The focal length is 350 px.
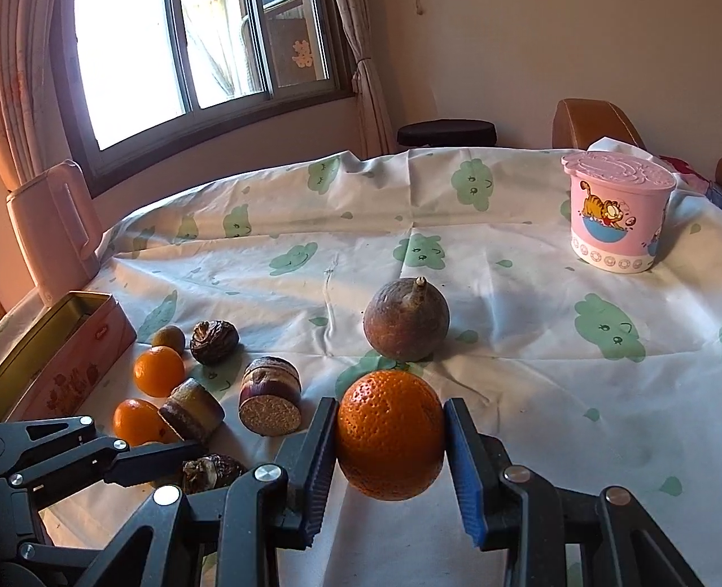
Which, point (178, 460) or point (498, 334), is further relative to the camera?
point (498, 334)

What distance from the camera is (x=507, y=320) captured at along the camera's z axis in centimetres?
20.9

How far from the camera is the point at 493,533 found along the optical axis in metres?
0.06

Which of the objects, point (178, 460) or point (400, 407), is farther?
point (178, 460)

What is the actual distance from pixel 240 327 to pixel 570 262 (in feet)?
0.90

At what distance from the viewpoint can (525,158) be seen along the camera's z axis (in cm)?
33.2

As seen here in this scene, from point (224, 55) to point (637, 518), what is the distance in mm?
2002

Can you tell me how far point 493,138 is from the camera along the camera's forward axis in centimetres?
177.3

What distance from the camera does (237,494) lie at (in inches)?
2.65

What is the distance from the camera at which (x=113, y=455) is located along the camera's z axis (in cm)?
12.1

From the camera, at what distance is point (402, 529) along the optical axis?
0.12 metres

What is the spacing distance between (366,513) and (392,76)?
2639 mm

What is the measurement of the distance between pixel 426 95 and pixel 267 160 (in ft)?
4.20

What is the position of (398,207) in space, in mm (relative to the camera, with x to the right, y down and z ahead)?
(38, -90, 354)

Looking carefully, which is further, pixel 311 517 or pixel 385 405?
pixel 385 405

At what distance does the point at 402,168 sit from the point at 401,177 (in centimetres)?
1.5

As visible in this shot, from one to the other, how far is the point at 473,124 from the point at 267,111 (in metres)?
1.19

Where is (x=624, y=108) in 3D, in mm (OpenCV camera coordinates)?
(1591, -1203, 1465)

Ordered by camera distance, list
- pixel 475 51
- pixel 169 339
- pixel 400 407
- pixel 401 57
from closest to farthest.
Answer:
pixel 400 407 < pixel 169 339 < pixel 475 51 < pixel 401 57

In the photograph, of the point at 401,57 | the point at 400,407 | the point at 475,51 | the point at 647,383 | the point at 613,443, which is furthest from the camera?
the point at 401,57

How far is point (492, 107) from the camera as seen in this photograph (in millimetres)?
1974

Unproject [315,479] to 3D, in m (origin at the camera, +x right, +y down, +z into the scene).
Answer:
(-0.012, 0.046, 0.077)

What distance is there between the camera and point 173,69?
1.16 m
